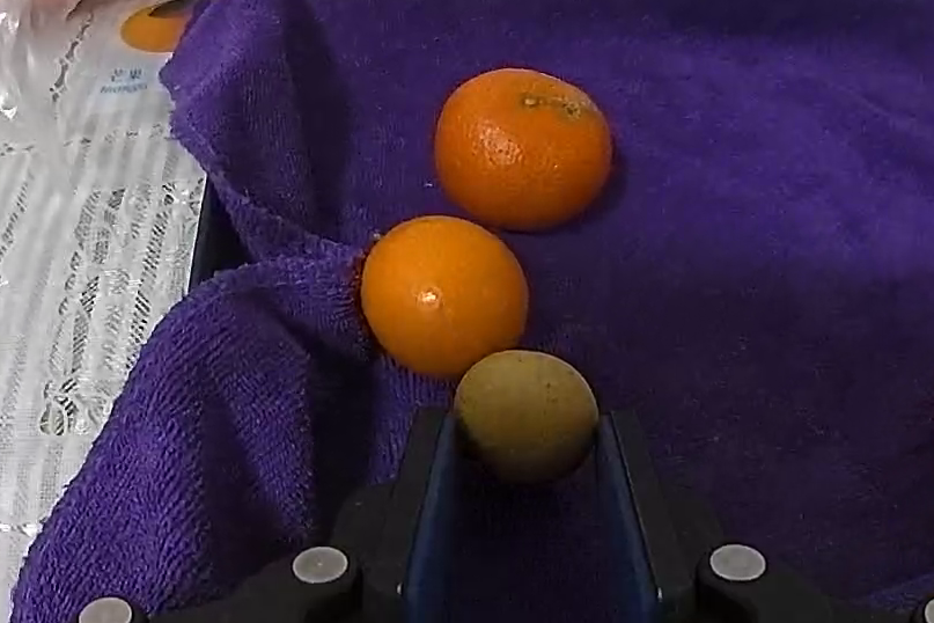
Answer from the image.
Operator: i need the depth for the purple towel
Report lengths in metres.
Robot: 0.189 metres
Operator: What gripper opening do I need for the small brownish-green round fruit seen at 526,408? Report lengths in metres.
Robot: 0.025 metres
